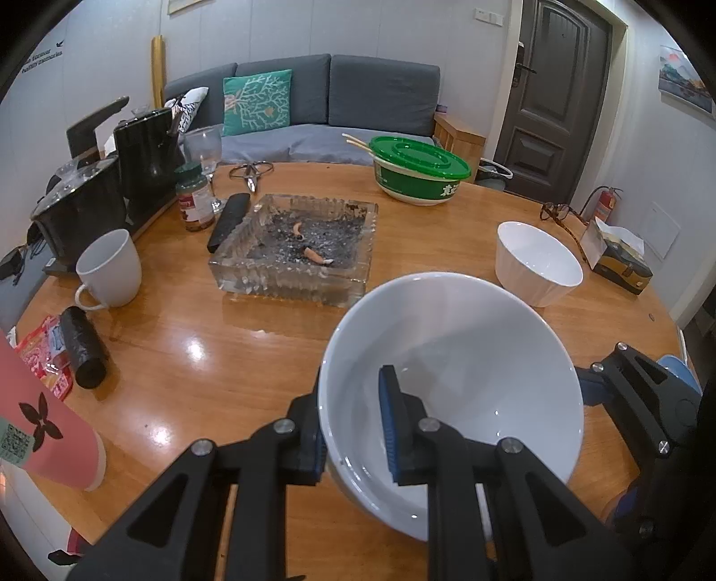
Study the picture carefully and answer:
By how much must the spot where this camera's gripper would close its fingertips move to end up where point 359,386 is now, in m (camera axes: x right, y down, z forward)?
(0.001, 0.003, -0.010)

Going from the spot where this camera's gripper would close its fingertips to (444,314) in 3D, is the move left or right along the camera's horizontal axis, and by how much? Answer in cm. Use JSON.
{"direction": "right", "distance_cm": 4.6}

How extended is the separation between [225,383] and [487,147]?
1.88m

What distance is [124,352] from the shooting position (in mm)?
194

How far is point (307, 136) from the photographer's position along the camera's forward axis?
1.09 metres

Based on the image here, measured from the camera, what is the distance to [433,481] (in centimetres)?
6.0

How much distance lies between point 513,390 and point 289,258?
0.813 ft

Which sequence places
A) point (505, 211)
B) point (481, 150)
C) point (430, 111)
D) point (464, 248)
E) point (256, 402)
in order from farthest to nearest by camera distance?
point (430, 111) → point (481, 150) → point (505, 211) → point (464, 248) → point (256, 402)

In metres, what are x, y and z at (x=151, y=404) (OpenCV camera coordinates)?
(-0.169, 0.084, 0.167)

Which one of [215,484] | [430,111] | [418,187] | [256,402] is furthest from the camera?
[430,111]

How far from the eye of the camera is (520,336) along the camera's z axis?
4.96 inches

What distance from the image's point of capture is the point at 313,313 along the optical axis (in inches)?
9.79

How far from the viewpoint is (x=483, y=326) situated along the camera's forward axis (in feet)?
0.45

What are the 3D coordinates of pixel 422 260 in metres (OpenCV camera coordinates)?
(0.078, -0.050, 0.319)

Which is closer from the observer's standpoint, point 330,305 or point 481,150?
point 330,305

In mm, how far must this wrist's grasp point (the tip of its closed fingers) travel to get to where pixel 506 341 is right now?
82

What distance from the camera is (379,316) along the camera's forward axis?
12.2cm

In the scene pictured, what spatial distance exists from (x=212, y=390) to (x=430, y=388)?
0.16 meters

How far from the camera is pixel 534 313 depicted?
11.9 cm

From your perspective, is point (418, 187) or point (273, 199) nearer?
point (273, 199)

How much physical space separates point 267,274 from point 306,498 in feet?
0.59

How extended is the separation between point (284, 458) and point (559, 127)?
238.8cm

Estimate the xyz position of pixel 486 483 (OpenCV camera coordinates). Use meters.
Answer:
(0.040, 0.056, 0.064)

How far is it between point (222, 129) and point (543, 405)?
68.72 inches

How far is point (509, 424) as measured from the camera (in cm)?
12.1

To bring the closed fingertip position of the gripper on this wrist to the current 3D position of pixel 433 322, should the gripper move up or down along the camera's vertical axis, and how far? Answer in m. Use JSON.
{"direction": "up", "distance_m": 0.024}

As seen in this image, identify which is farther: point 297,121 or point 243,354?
point 297,121
